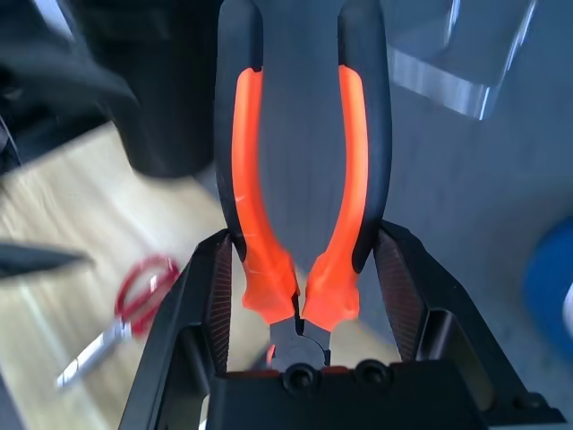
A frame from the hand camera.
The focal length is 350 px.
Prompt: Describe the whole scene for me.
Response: A black gripper is at the bottom of the view, with orange-and-black pliers between its jaws, handles pointing up. Behind it, out of focus, are red-handled scissors on a light wood surface, a black cup-like container, a clear container and a round blue object at the right edge. The rest of the background is mostly a dark grey surface.

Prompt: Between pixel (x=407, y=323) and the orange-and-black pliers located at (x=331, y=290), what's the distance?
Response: It's about 3 centimeters.

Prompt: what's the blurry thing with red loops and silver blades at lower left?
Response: A pair of scissors

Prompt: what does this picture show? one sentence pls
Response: A wrist or gripper camera view of orange-and-black pliers between black gripper jaws, with a blurry tabletop of assorted items behind.

